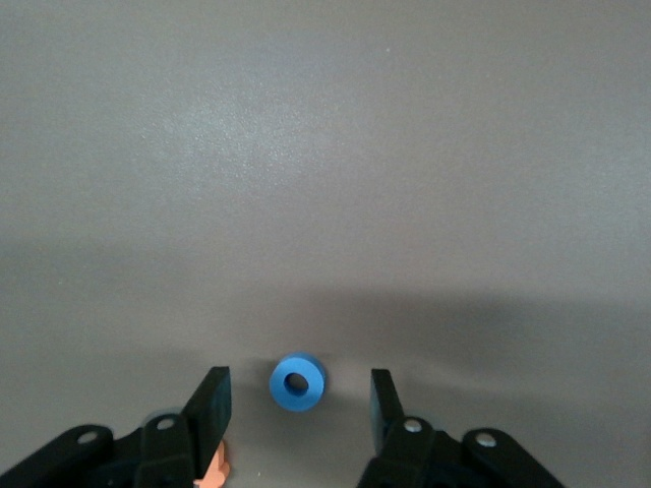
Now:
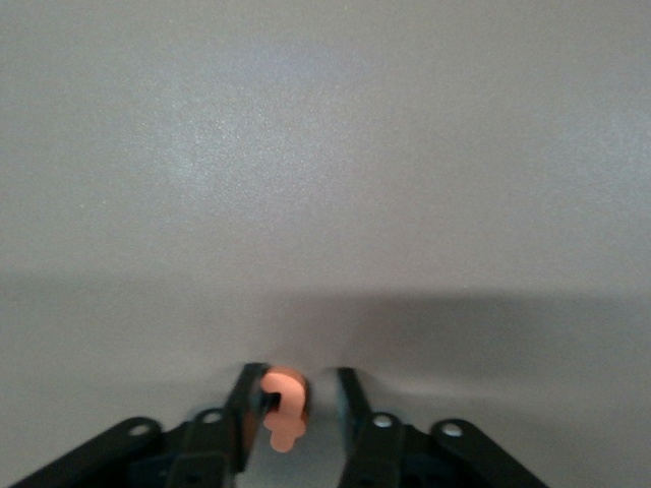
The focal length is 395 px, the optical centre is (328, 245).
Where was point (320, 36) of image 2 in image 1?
[265, 159]
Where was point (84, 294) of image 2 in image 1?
[55, 354]
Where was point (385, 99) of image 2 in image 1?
[314, 217]
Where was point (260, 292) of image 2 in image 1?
[201, 366]
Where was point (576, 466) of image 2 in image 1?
out of view
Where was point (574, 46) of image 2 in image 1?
[473, 188]
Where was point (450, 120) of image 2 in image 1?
[366, 240]
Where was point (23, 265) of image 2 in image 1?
[5, 326]
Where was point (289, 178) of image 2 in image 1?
[231, 275]
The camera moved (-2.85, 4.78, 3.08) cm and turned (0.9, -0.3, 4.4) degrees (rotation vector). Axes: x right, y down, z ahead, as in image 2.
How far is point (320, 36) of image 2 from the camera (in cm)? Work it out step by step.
In image 1: (265, 159)
Lens distortion: small
Without the rotation = (265, 159) rotated by (-0.9, 0.3, -4.4) degrees = (261, 171)
Shift in y = 171 - 36 = 135 px
Pixels from centre = 171 - 245 = -74 px
Depth = (focal length × move down - pixels from centre × move ahead) / shift = (395 × 4.78 - (-74) × 3.08) / 135 = (1888.1 - (-227.92)) / 135 = 2116.02 / 135 = 15.7 cm
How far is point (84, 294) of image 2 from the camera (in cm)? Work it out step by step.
In image 1: (55, 354)
Lens distortion: small
Without the rotation = (55, 354) rotated by (-0.9, 0.3, -4.4) degrees = (66, 381)
Shift in y = 381 - 294 = 87 px
Pixels from centre = 381 - 245 = 136 px
Depth = (focal length × move down - pixels from centre × move ahead) / shift = (395 × 4.78 - 136 × 3.08) / 87 = (1888.1 - 418.88) / 87 = 1469.22 / 87 = 16.9 cm
